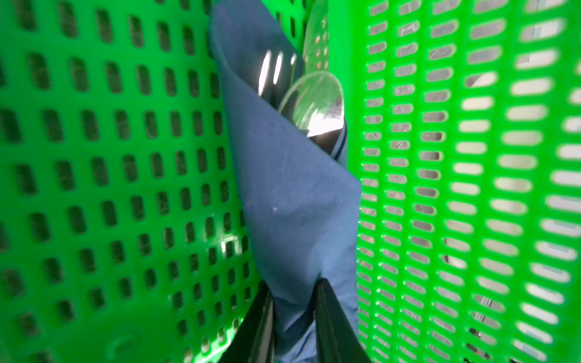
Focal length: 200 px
The TCP must translate sideways to align with the green basket located at (109, 157), by 2 in to the left.
The gripper, to aim squarely at the green basket located at (109, 157), must move in the image up.
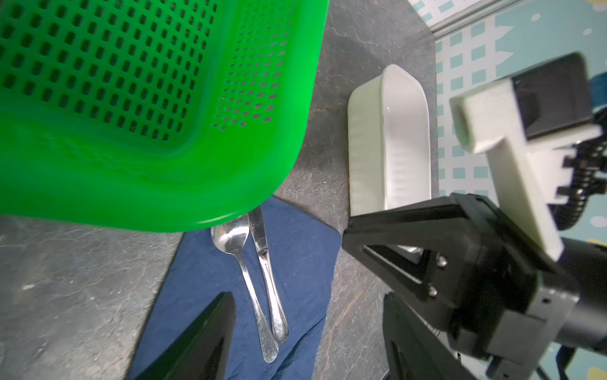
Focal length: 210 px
The TCP must translate sideways to align with the silver spoon located at (231, 235), by 3 in to the left.
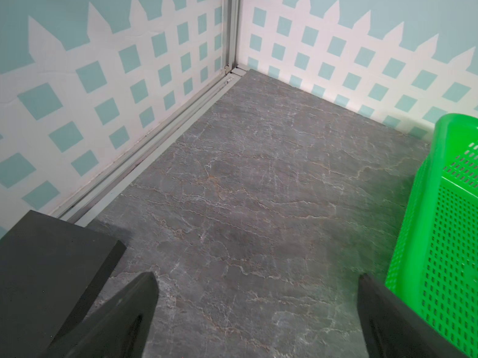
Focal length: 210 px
The TCP must translate sideways to align with the black block located at (31, 261), by 8 in to the left.
